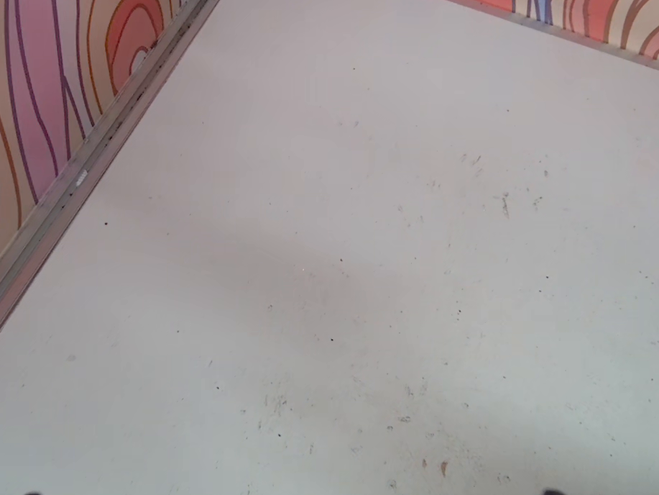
I need to know which of the point at 646,182 and the point at 122,208 is farther from the camera.
the point at 646,182

I need to know which of the point at 522,373 and the point at 153,418 is farther from the camera.
the point at 522,373

I need to know which of the point at 78,491 and the point at 16,229 is farther from the camera.
the point at 16,229

what is distance of the point at 202,297 to the camera
Use centimetres.
34.0 centimeters

